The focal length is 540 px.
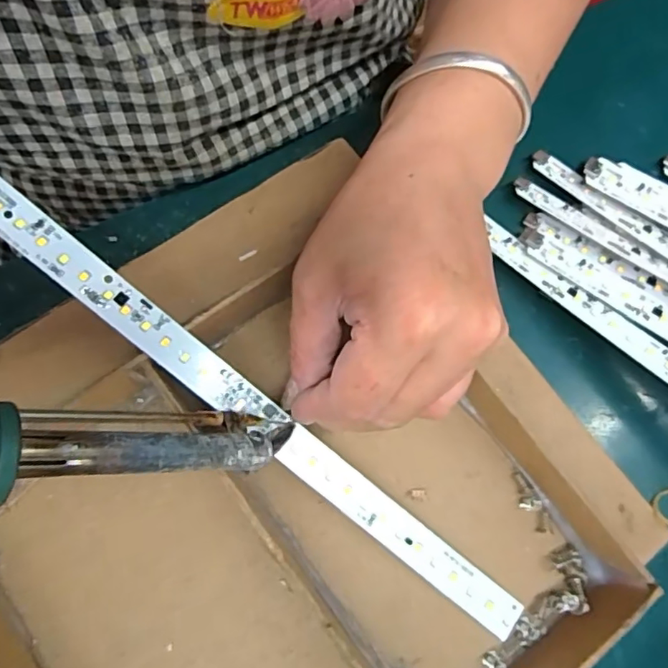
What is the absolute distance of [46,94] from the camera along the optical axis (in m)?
0.20

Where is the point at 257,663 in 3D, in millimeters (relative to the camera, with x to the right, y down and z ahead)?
(-31, 137, 229)

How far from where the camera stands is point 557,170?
294mm

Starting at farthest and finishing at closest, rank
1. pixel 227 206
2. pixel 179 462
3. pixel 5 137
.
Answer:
pixel 227 206, pixel 5 137, pixel 179 462

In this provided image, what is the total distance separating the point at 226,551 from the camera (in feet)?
0.78

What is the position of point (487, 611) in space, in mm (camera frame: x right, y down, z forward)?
(67, 121, 238)

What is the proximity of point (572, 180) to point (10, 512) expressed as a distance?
31.6cm

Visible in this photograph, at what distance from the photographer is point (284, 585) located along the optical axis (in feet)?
0.78

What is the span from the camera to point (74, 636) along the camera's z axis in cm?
22.8

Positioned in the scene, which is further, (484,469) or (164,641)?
(484,469)

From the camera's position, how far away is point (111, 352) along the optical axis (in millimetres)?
258

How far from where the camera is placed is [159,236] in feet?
0.91

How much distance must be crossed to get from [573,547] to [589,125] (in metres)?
0.23

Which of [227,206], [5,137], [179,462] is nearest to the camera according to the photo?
[179,462]

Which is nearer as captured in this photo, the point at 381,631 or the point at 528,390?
the point at 381,631

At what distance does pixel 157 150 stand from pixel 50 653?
0.701ft

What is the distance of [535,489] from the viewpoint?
25.0 centimetres

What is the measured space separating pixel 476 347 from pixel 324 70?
0.16m

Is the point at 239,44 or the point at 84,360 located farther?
the point at 84,360

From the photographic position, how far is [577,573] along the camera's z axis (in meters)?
0.24

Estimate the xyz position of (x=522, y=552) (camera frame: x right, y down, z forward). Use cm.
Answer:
(8.6, 9.9, 24.7)

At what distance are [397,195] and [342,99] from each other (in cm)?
12.2

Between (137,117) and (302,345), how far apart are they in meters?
0.12
